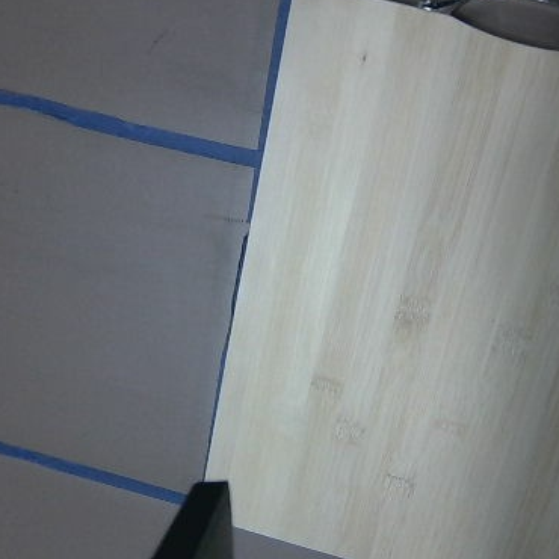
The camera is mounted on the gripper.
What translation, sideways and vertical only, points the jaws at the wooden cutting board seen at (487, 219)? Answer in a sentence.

Lining the jaws up with the wooden cutting board requires a translation of 4.1cm right and 4.8cm up.

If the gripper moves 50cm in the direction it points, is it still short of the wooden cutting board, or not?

No.

